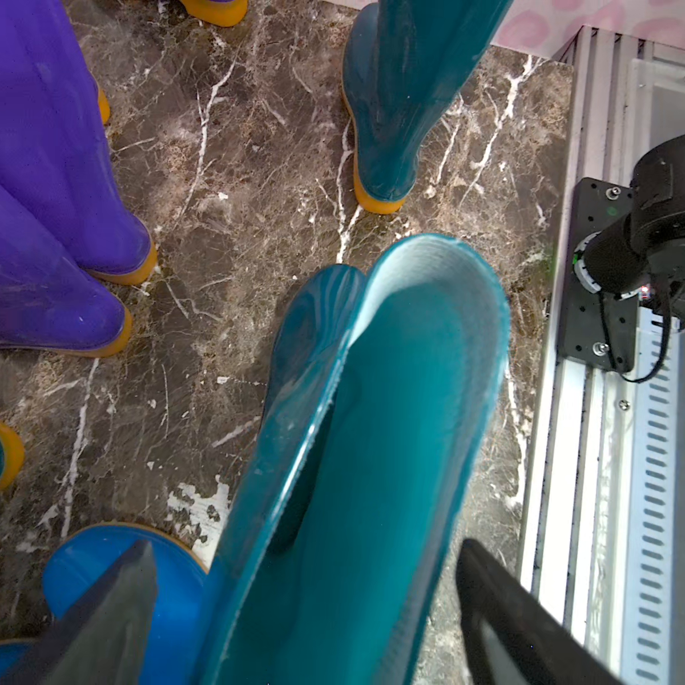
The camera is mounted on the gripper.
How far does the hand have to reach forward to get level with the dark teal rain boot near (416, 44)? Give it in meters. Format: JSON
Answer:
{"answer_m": 0.246}
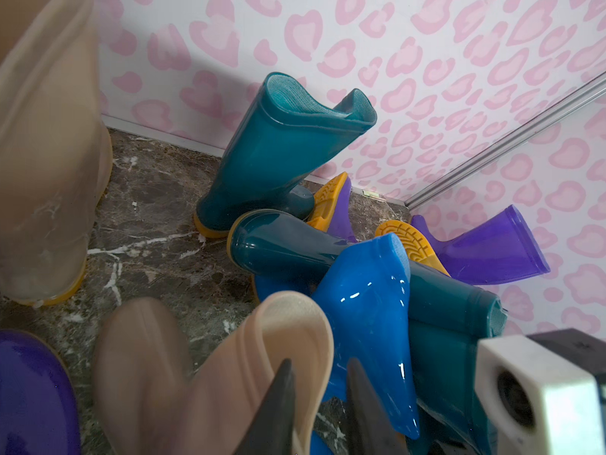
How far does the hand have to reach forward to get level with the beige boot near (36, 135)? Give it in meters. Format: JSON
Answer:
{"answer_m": 0.059}
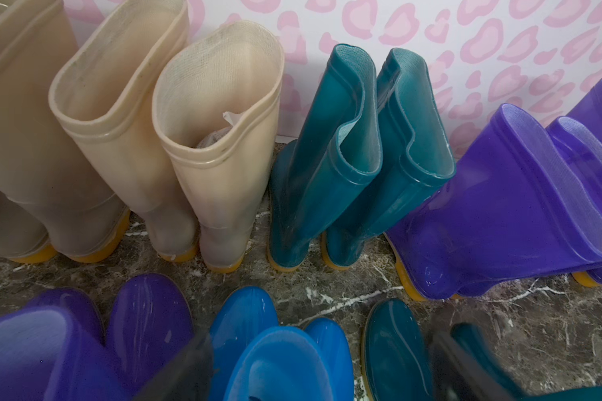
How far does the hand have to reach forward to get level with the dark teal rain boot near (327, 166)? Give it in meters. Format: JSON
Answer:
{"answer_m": 0.131}
